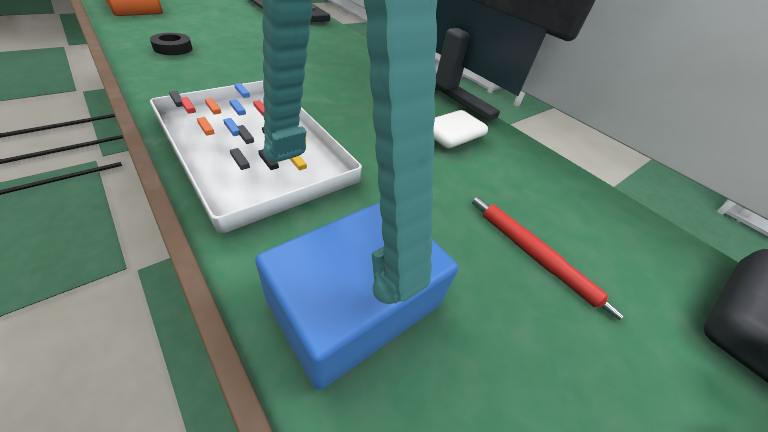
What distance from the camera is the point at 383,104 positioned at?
0.174 m

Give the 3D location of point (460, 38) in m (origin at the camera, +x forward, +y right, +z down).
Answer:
(0.708, 0.169, -0.393)

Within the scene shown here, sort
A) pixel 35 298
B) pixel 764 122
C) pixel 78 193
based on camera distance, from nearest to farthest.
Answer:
pixel 764 122
pixel 35 298
pixel 78 193

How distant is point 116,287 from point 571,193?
1489 mm

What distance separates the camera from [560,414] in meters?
0.339

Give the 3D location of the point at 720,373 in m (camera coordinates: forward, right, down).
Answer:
(0.395, 0.415, 0.194)

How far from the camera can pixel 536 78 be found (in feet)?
2.503

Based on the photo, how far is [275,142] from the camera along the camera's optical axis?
1.119 feet

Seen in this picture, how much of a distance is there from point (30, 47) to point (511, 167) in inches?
138.44

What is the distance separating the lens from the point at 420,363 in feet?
1.173

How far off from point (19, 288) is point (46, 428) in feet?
1.783

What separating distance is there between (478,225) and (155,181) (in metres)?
0.504

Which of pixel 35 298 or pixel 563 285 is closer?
pixel 563 285

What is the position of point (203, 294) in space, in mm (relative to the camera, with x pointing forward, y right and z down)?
(368, -207, 90)

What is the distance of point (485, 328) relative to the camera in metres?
0.397

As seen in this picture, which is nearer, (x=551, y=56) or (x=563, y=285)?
(x=563, y=285)

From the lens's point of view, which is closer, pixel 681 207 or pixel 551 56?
pixel 551 56

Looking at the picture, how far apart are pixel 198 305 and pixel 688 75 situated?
0.838m

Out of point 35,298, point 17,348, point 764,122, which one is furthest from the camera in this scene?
point 35,298

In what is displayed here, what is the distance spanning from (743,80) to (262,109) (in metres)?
0.798

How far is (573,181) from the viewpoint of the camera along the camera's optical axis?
64.5cm

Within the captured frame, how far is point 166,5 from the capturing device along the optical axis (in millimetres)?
1062

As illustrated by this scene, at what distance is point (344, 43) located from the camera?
1.025 m
